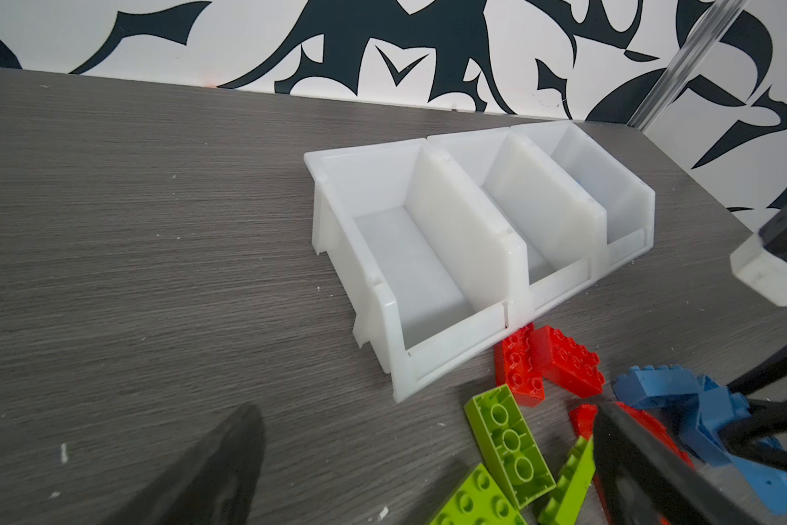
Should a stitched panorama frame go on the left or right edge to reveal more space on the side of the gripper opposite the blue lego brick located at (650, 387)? Left.
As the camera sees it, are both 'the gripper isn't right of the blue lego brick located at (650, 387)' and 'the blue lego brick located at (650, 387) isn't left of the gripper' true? Yes.
